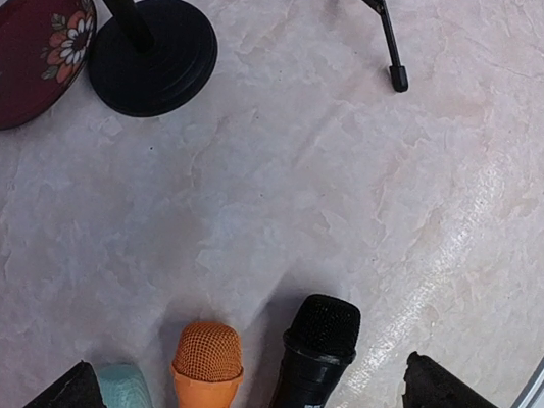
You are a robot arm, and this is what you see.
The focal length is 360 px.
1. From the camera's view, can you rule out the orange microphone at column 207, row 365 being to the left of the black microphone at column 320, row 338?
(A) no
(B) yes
A
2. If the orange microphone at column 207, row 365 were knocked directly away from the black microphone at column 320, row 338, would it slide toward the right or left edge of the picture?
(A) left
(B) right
A
